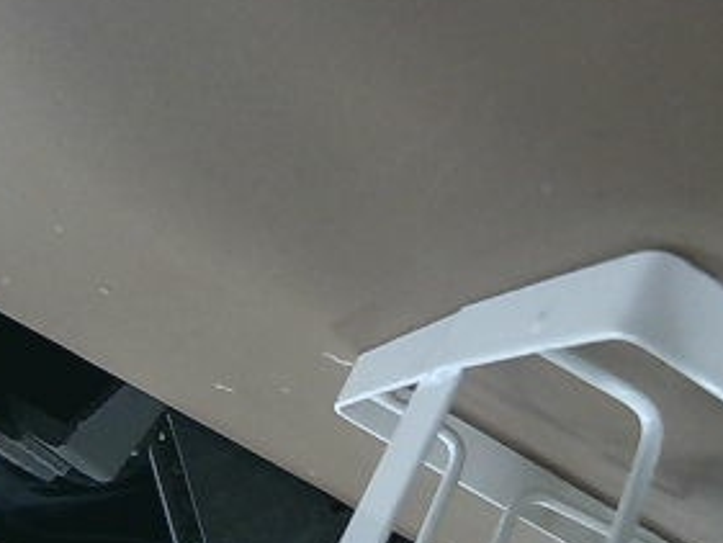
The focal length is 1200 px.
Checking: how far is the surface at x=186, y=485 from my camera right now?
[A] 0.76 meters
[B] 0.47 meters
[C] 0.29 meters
B

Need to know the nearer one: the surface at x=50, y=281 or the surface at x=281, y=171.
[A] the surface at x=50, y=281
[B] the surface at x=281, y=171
B

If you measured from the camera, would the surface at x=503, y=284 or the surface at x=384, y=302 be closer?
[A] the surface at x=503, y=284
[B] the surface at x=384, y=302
A

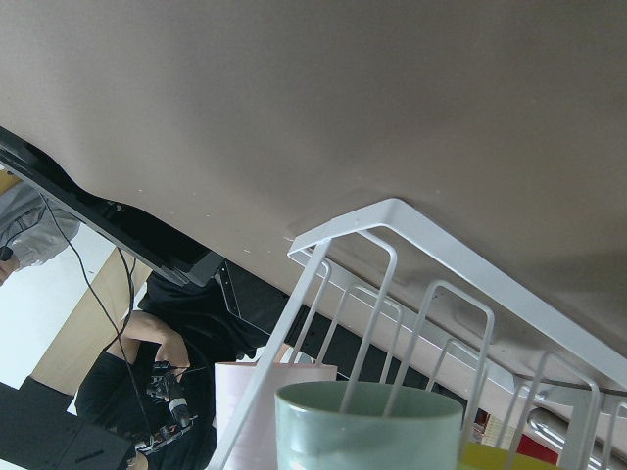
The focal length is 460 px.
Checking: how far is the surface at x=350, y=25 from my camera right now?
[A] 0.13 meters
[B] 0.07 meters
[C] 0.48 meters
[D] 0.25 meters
A

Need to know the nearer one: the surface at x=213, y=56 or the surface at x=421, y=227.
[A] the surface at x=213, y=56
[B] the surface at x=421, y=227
A

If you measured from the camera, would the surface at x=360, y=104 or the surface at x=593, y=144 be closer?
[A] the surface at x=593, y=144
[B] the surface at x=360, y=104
A

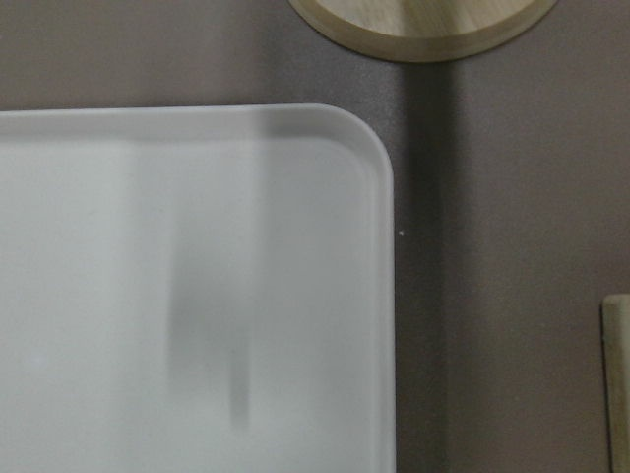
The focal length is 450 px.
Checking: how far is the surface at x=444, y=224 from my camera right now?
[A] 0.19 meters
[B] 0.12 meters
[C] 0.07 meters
A

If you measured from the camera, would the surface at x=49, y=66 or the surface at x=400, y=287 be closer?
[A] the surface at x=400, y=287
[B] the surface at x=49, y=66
A

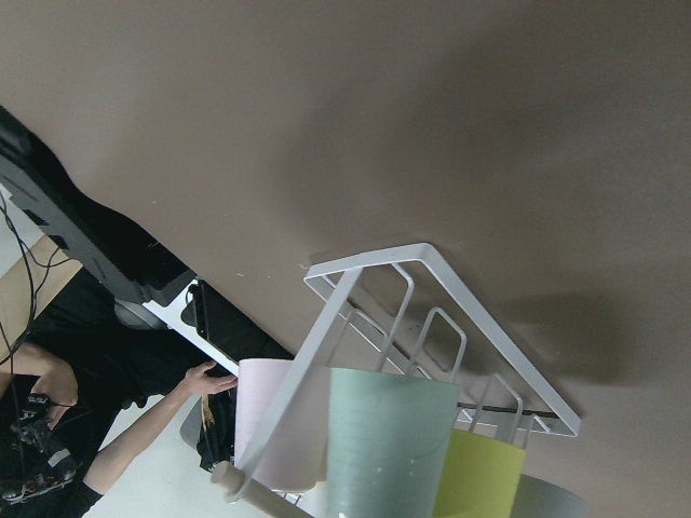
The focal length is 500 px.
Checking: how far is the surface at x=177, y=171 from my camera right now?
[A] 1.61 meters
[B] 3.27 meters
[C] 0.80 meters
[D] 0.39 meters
D

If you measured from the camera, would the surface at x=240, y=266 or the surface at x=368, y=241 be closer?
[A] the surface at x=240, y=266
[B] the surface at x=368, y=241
B

